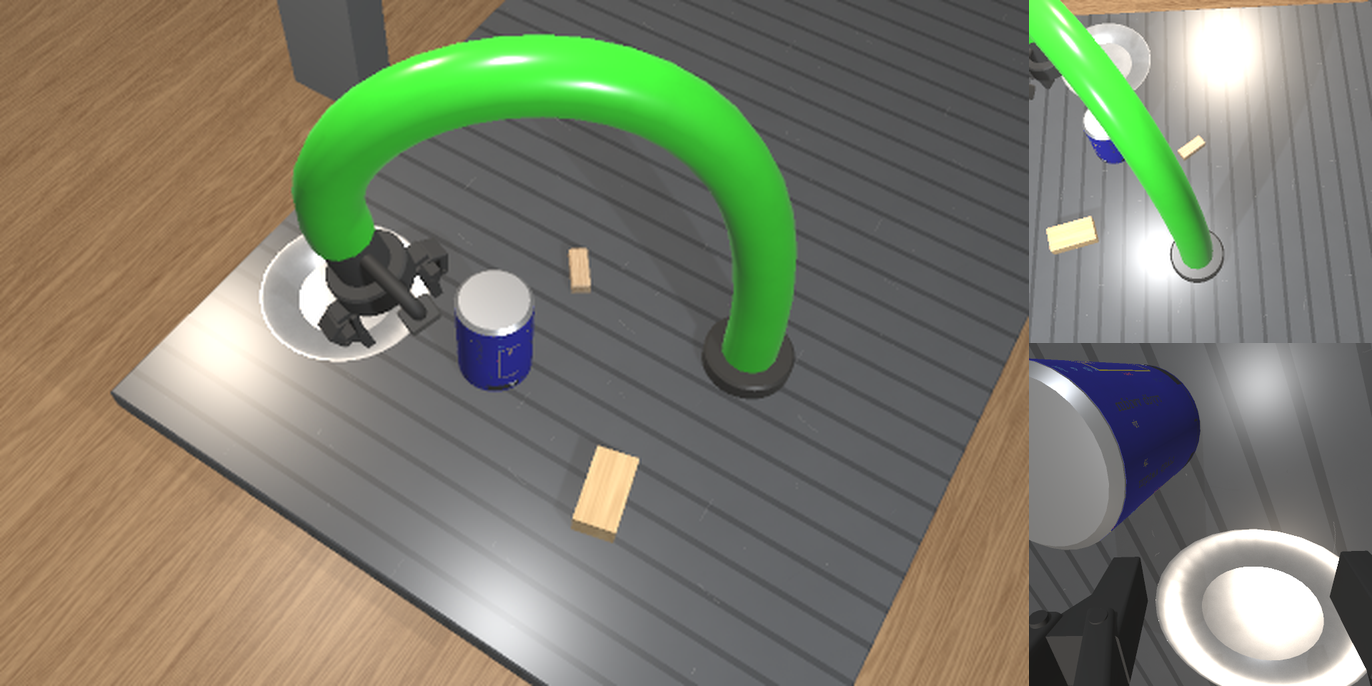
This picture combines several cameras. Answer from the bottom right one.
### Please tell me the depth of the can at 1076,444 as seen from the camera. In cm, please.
10.2 cm

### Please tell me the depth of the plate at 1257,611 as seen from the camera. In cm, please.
24.6 cm

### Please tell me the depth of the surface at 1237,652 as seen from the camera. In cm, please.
27.1 cm

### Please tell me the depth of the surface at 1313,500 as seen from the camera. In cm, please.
19.9 cm

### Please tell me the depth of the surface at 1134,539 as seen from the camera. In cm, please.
25.4 cm

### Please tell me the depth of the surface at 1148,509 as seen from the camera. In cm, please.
23.8 cm

